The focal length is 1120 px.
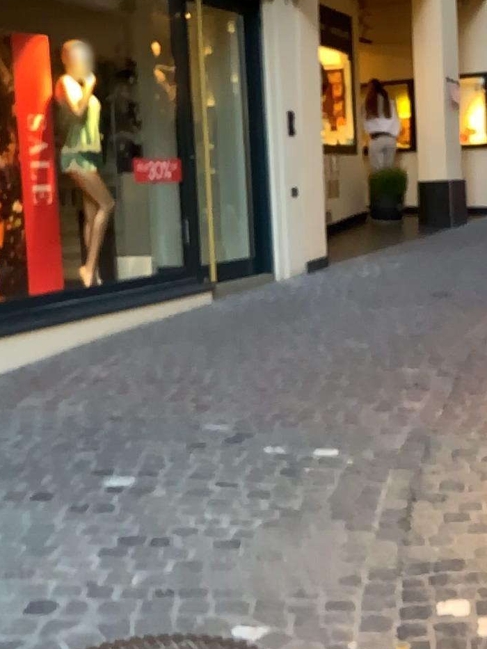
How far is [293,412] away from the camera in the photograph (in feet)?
16.5

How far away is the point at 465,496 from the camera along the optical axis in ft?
12.7

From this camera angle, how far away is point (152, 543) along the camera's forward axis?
3.61 metres

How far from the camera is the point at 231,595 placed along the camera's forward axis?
3221 millimetres

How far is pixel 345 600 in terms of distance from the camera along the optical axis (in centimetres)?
315

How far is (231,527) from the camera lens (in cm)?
372

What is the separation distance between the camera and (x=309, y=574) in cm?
333
